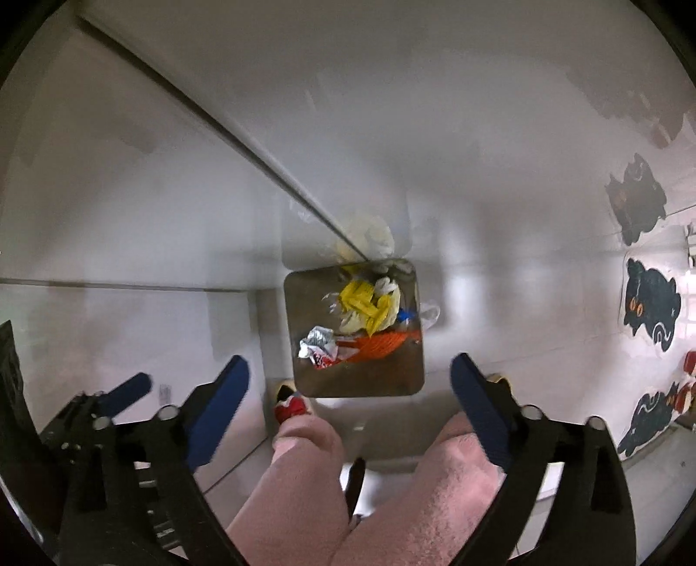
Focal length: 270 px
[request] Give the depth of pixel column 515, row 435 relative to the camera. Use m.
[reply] Its depth is about 0.060 m.
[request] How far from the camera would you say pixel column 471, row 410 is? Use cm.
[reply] That's 8.7 cm.
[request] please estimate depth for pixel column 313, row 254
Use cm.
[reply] Pixel column 313, row 254 sits about 29.1 cm away.
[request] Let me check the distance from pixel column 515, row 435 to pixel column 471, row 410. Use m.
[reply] Roughly 0.027 m.
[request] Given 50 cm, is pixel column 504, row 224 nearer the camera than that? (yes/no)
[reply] yes
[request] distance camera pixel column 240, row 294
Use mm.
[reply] About 681 mm from the camera.
